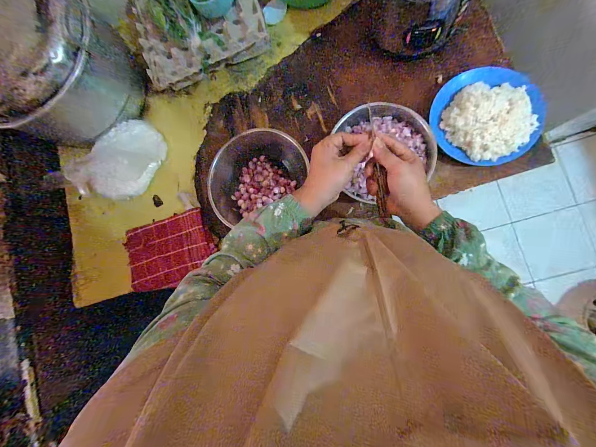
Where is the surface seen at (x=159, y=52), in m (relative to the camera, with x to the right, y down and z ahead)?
(-0.352, -0.434, 0.643)

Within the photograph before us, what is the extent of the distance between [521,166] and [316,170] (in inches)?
18.86

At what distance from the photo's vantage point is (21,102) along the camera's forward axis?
1.634 feet

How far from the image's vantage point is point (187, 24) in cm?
57.0

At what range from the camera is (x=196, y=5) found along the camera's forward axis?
561 millimetres

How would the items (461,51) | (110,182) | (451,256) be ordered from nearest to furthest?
1. (451,256)
2. (461,51)
3. (110,182)

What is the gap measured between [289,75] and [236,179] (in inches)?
12.54

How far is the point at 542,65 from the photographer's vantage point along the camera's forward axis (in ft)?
2.40

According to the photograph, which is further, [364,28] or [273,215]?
[364,28]

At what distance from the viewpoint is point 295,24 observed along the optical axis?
0.68 metres

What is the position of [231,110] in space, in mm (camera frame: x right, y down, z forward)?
(-183, -310, 694)

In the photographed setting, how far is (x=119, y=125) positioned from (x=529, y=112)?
3.144ft

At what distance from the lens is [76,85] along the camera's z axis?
1.828ft

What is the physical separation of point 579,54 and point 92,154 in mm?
1276

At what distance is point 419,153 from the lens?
54.0cm

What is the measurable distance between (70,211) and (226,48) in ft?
1.94

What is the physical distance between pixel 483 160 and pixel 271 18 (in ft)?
2.09

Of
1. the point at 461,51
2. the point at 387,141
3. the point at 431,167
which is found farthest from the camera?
the point at 461,51

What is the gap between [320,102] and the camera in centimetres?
65.4

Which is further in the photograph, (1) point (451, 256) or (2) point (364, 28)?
(2) point (364, 28)

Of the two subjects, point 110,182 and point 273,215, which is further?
point 110,182

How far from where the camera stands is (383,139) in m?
0.38

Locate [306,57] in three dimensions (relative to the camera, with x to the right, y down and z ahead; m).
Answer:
(0.023, -0.440, 0.669)
